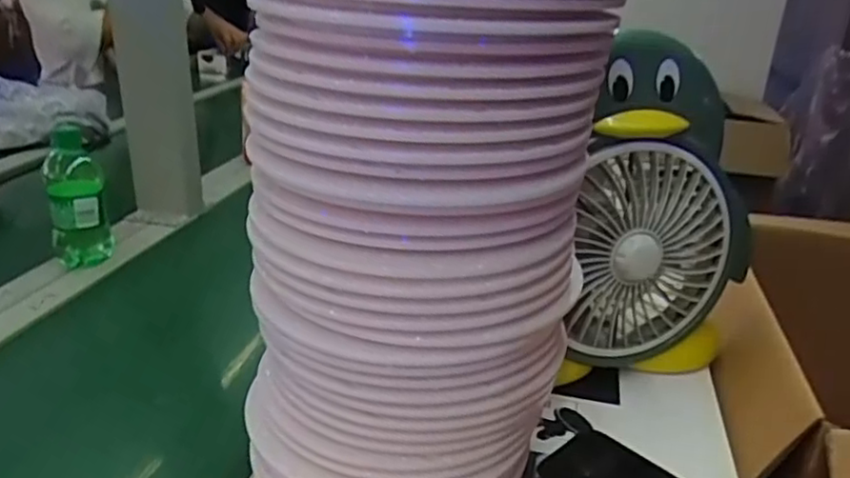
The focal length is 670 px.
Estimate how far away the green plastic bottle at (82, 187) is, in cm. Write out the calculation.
Endpoints: (64, 123), (87, 266)
Real size ≈ 16.4 cm
Size in pixels = sqrt((87 - 64)^2 + (266 - 123)^2) = 145 px
Distance = focal length * real size / size in pixels = 670 * 16.4 / 145 = 75.8 cm
